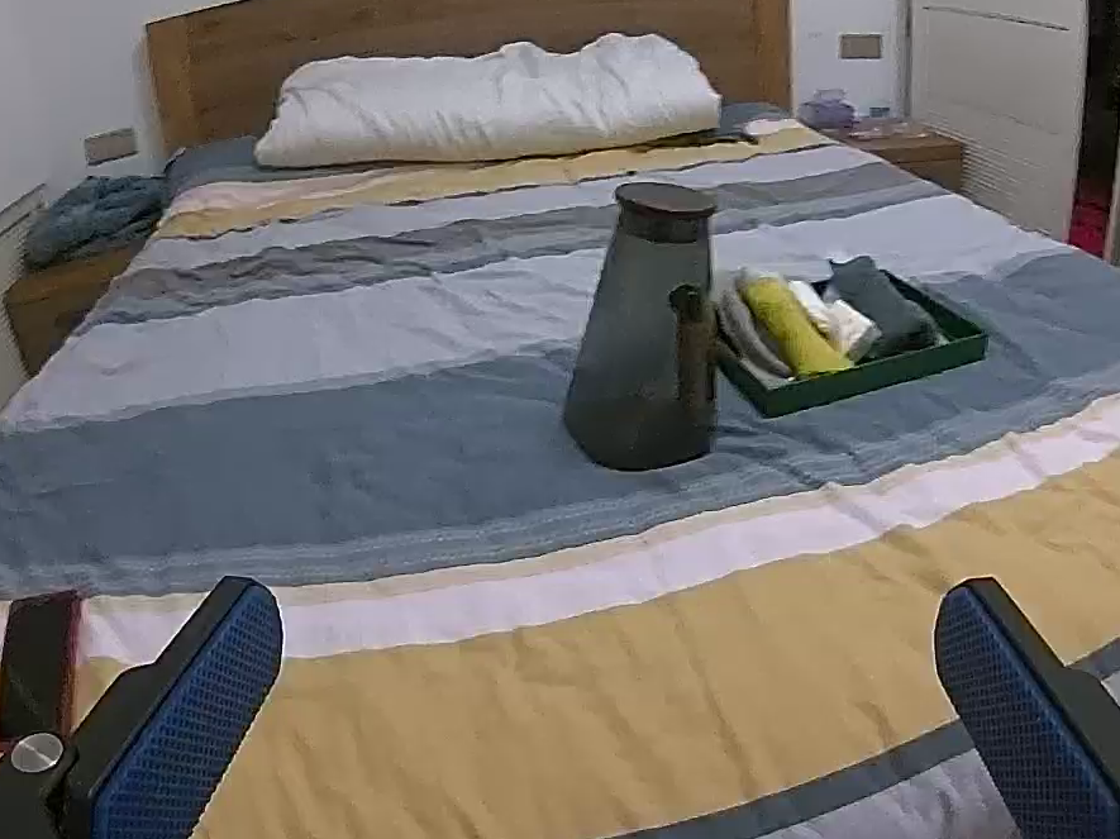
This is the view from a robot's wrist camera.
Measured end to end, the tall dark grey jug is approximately 236 mm.
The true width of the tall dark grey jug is 107 mm.
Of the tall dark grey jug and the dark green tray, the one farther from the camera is the dark green tray.
